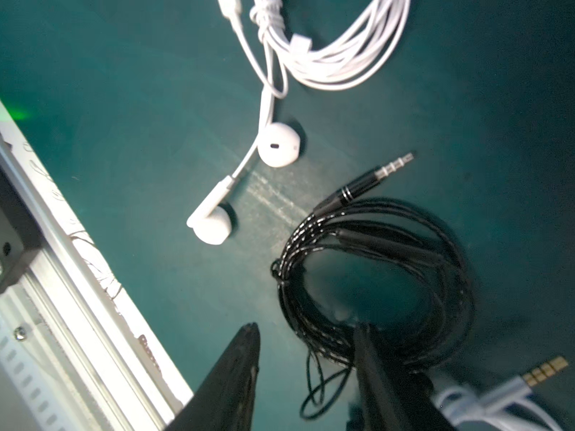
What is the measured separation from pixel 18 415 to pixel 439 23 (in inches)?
14.37

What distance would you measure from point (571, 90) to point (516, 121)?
0.052 ft

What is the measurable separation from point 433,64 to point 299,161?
0.059m

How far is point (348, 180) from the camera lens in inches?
3.82

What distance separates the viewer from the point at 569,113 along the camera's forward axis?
0.071m

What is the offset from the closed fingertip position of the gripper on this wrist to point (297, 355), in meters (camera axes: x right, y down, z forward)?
(-0.001, 0.016, 0.022)

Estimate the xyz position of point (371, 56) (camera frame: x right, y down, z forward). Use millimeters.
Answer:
(31, -54, 85)

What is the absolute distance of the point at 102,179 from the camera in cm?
14.2

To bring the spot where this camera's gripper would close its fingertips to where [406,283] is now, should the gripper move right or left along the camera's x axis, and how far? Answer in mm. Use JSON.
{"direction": "right", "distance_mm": 42}

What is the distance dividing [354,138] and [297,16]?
0.050 m

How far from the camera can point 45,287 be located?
6.97 inches

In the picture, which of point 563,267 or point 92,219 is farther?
point 92,219

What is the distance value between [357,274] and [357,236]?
1.8 centimetres

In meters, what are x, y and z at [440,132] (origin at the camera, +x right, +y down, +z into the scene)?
(0.056, -0.028, 0.083)

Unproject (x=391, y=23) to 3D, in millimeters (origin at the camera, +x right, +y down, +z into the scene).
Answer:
(36, -62, 79)

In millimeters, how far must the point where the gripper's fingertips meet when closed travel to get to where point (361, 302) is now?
29

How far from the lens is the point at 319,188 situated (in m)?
0.102

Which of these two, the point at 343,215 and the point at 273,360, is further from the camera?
the point at 273,360

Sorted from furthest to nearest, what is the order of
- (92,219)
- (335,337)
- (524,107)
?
(92,219), (335,337), (524,107)

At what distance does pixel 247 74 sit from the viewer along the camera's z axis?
0.339 ft

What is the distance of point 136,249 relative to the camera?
143 millimetres

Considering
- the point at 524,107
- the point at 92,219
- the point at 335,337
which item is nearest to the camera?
the point at 524,107

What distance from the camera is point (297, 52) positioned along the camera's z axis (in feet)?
0.293

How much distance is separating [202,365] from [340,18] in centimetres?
17.1

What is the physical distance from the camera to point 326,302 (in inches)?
4.29

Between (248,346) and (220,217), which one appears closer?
(248,346)

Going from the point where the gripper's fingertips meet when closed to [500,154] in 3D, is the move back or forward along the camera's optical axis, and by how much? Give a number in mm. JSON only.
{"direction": "back", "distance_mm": 18}
